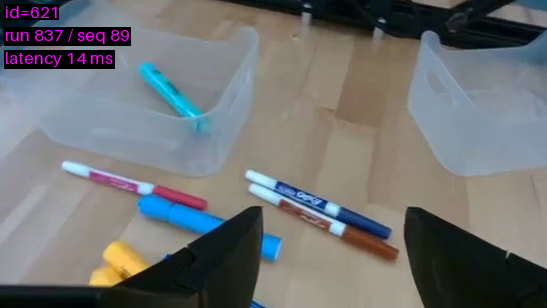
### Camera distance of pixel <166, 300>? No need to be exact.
5 centimetres or so.

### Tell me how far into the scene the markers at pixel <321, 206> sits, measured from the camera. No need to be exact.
29 centimetres, roughly.

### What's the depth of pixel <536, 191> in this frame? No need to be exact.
The depth is 31 centimetres.

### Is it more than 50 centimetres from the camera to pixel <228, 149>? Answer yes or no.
no

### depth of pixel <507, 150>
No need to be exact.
About 30 centimetres from the camera.

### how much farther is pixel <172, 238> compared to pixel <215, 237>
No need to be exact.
Close to 20 centimetres.

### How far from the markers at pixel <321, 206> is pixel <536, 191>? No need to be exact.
Estimated: 22 centimetres.

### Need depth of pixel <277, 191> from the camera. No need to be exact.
Somewhere near 30 centimetres.

